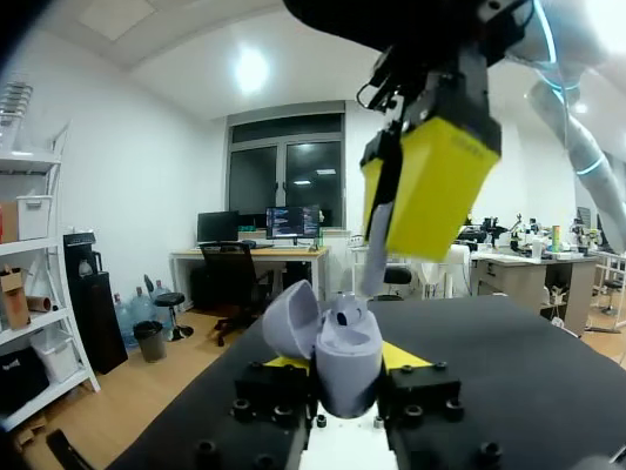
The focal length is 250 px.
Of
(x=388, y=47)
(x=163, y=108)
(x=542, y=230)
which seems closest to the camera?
(x=388, y=47)

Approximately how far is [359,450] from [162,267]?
2.71 meters

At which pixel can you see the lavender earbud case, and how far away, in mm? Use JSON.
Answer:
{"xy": [348, 367], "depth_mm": 75}

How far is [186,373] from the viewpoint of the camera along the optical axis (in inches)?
53.82

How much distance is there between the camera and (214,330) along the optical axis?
2.13m

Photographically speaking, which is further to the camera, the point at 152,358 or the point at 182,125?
the point at 182,125

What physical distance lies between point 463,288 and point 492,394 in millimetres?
1917

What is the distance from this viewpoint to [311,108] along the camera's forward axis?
2853 mm

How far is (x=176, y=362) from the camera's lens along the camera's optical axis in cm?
149.2

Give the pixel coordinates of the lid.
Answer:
(293, 322)

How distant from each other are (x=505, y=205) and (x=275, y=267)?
8.667 ft

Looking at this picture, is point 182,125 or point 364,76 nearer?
point 364,76

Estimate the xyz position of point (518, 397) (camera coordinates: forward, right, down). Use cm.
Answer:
(17.2, 24.5, 20.0)

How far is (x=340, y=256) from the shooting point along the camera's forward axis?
8.675ft

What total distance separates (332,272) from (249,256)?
1.13 m

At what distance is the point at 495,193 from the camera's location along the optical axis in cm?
222.6

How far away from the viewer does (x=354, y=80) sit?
2207mm

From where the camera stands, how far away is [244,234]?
2.81m

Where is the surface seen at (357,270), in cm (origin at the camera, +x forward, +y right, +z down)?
(233.4, 42.7, 34.4)
